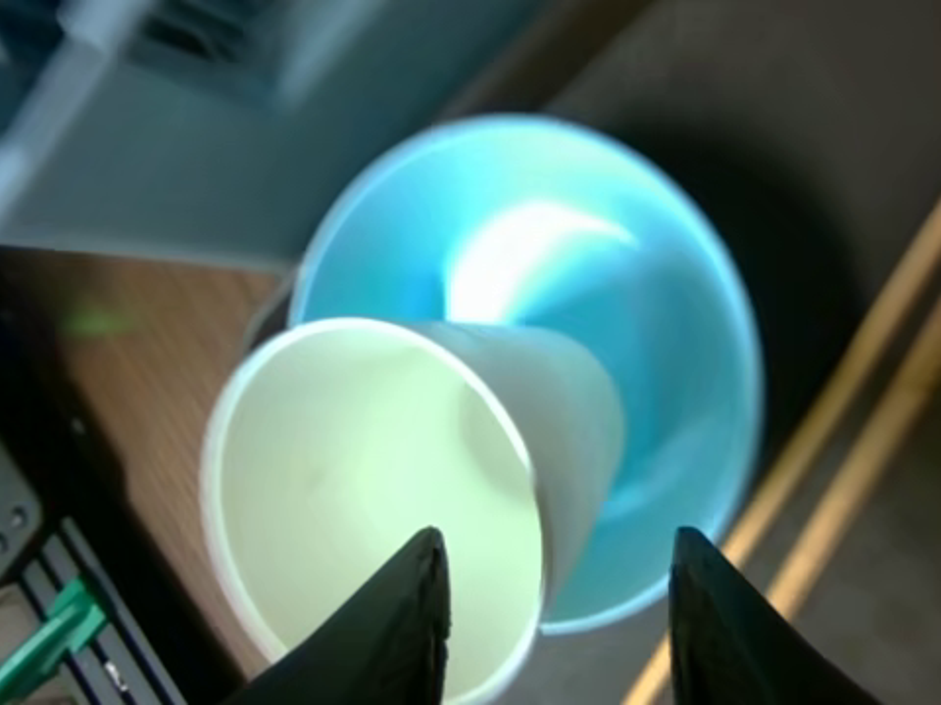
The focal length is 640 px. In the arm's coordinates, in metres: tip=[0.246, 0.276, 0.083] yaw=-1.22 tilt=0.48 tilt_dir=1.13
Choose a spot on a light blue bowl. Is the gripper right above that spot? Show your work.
Light blue bowl: at (510, 222)
Where the gripper would land: (571, 556)
Error right in the image ~ -0.041 m
Error up in the image ~ 0.062 m
Image right, in the arm's axes = (cos(yaw), sin(yaw)) = (cos(-1.22), sin(-1.22)) = (0.344, -0.939)
Image up, in the arm's axes = (-sin(yaw), cos(yaw)) = (0.939, 0.344)
Move = error right * image right + error up * image up = -0.041 * (0.344, -0.939) + 0.062 * (0.939, 0.344) = (0.044, 0.060) m
Target = tip + move = (0.246, 0.276) + (0.044, 0.060) = (0.290, 0.336) m
Distance to move = sqrt(0.044**2 + 0.060**2) = 0.074 m
Lined up (within 0.02 m)? 0.074 >= 0.02, so no
